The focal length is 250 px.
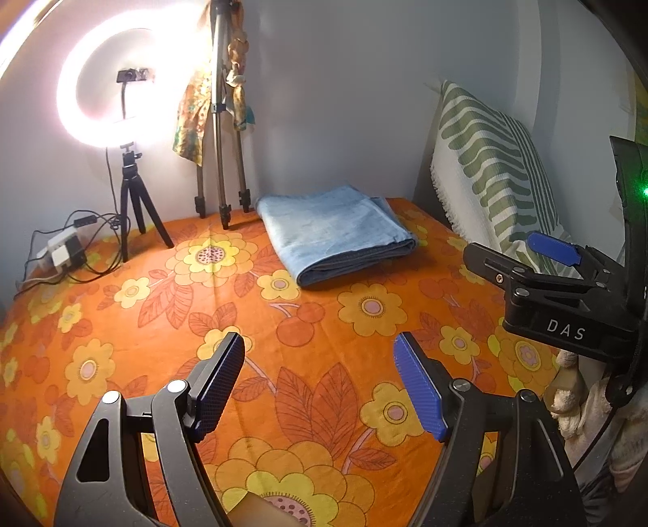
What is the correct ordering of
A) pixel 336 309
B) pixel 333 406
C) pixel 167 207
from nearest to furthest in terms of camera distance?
pixel 333 406
pixel 336 309
pixel 167 207

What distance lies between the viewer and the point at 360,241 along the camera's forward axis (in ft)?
1.412

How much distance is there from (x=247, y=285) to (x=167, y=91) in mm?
424

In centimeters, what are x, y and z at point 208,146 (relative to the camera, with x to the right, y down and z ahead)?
(-24.5, -26.9, 45.7)

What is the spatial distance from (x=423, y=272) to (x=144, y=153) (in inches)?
24.70

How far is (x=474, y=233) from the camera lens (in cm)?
56.9

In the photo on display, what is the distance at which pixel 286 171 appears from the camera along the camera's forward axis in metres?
0.575

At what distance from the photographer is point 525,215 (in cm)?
55.7

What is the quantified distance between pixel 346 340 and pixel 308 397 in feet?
0.300

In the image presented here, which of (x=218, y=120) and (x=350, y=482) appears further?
(x=218, y=120)

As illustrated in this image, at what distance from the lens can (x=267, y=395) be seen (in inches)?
9.29

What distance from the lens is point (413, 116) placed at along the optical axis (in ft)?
1.959

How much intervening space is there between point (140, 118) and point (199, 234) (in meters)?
0.290

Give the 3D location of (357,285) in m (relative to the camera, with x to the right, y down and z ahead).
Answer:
(0.058, 0.025, 0.392)

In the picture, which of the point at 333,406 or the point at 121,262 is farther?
the point at 121,262

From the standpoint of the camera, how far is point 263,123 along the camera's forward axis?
0.478m

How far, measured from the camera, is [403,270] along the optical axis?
0.437m

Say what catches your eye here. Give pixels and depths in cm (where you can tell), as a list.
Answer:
- glaring ring light [109, 85]
- orange flowered cloth [332, 324]: 32.4 cm
